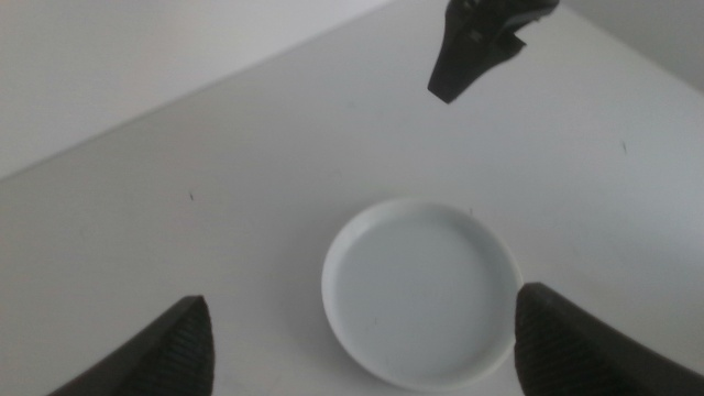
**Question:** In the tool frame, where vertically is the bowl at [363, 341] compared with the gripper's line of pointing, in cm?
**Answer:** down 21.5 cm

